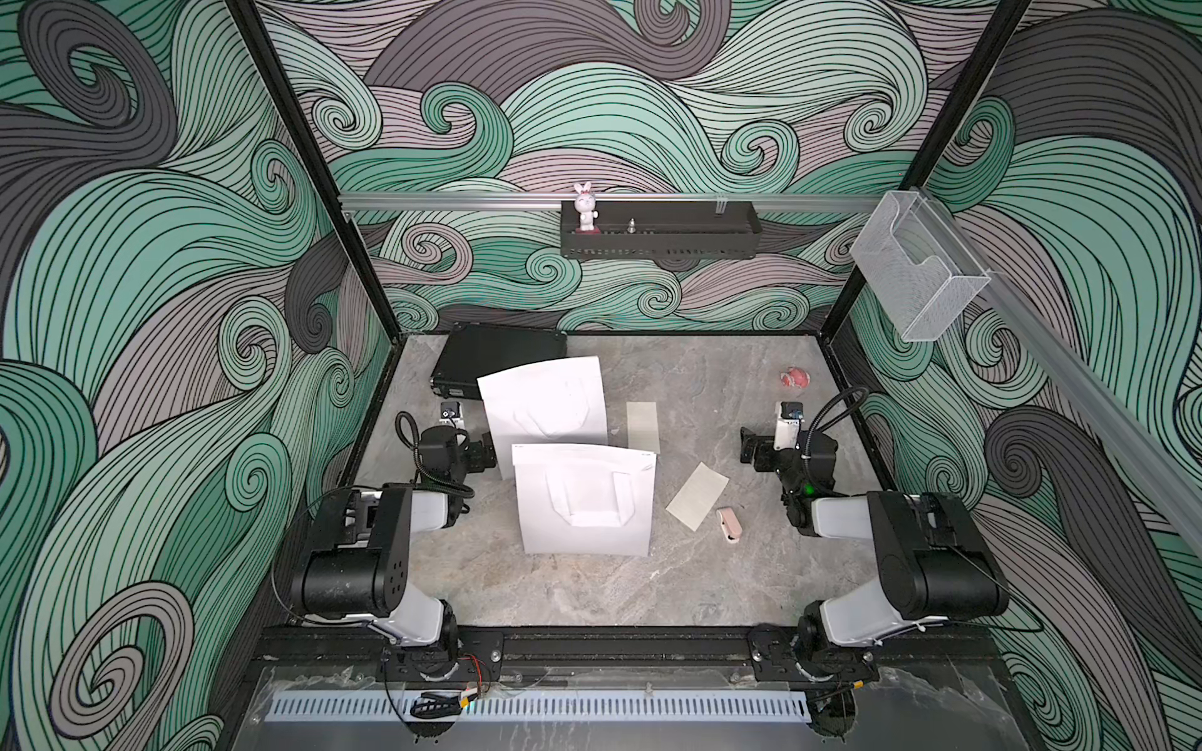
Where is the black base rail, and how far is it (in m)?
(933, 654), 0.756 m
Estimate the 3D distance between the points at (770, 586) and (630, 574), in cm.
25.4
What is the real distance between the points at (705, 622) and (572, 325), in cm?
77.6
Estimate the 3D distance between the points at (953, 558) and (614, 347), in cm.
84.9
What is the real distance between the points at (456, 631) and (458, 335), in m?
0.692
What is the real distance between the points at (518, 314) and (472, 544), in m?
0.601
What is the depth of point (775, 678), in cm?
73.6
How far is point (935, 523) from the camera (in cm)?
52.0
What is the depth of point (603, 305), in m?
1.209
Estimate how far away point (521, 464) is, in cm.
73.6
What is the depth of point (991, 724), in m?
0.687
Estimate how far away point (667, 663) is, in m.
0.755
